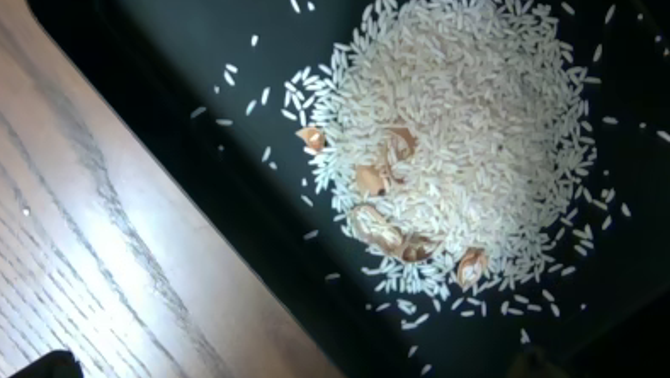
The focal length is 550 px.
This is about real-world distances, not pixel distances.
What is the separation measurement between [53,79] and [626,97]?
230 millimetres

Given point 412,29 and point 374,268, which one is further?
point 374,268

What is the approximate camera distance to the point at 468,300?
0.796ft

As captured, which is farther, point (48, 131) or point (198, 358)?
point (198, 358)

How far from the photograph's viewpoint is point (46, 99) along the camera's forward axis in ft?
0.704

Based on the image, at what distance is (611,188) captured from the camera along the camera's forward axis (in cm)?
23.7

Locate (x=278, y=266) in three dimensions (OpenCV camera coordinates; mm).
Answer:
(-23, 31, 222)

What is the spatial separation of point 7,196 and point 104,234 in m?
0.043

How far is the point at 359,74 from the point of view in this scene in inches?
8.54

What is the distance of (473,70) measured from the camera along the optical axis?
0.217 m

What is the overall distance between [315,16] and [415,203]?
8.4 centimetres

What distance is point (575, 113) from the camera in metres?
0.229

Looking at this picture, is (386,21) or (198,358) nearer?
(386,21)

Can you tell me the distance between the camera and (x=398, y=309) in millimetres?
241

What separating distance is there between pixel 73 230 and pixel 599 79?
0.225 metres

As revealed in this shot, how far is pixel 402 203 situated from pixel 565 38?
0.091m

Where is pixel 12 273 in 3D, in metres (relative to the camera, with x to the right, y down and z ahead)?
(-0.140, 0.037, 0.229)

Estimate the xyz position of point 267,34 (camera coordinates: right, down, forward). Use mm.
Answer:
(-26, -60, 214)

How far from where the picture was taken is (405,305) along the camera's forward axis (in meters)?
0.241

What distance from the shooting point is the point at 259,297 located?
24.0 centimetres

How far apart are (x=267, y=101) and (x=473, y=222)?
9.7 cm
